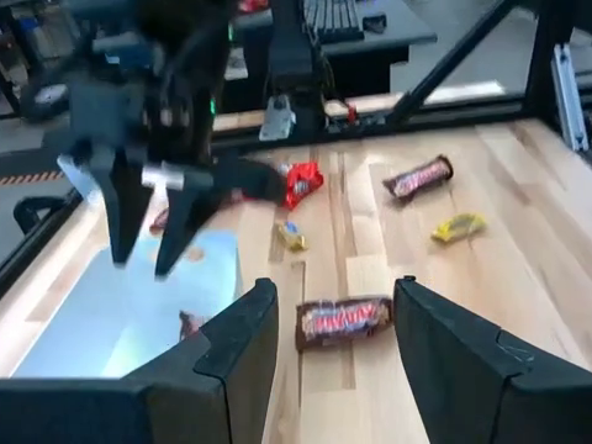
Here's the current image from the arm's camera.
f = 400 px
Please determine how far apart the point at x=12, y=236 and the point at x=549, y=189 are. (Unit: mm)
2534
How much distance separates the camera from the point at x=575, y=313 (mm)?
332
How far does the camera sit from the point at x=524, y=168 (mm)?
516
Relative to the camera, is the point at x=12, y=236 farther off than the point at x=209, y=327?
Yes.
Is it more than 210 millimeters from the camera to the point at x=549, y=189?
Yes.
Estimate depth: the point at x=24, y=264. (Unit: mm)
505
